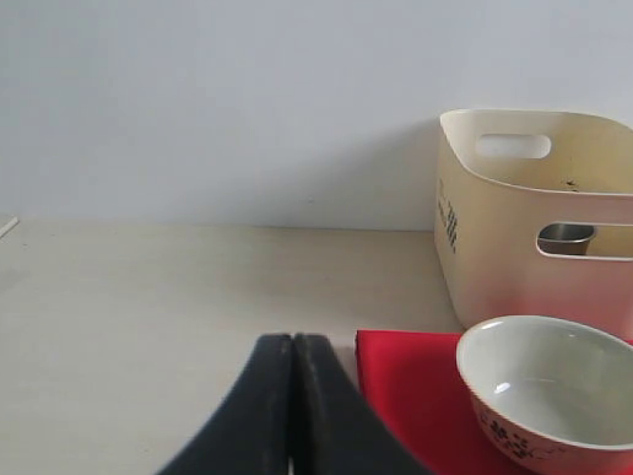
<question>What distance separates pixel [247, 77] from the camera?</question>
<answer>63.5 cm</answer>
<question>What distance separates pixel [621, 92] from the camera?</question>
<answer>63.4 cm</answer>
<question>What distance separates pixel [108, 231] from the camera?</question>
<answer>68.4 cm</answer>
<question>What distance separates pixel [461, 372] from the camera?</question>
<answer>38.5 cm</answer>
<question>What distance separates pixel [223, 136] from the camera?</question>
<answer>66.3 cm</answer>
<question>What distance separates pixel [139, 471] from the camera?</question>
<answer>38.1 cm</answer>
